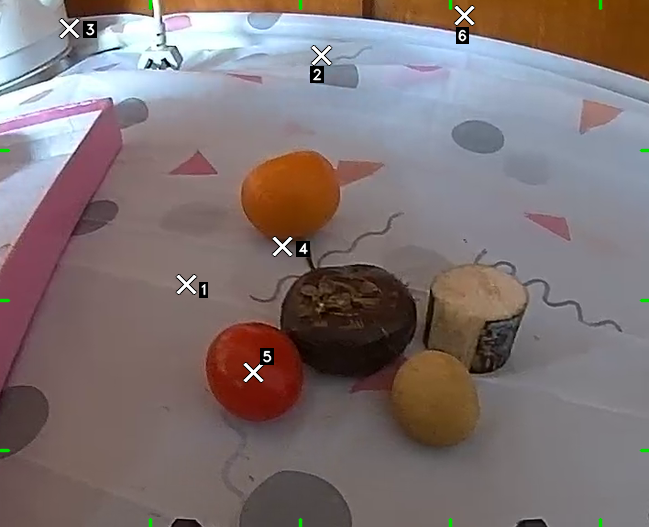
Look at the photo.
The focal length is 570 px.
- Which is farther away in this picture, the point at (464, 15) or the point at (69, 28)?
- The point at (69, 28)
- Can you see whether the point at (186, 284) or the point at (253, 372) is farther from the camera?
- The point at (186, 284)
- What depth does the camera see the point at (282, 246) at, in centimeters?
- Around 24.1 cm
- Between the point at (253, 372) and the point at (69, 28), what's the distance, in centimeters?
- Around 53.5 cm
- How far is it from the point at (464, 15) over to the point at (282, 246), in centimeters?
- Around 30.4 cm
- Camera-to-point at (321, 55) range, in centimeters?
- Around 42.5 cm
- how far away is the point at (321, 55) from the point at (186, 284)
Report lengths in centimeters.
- Around 27.3 cm
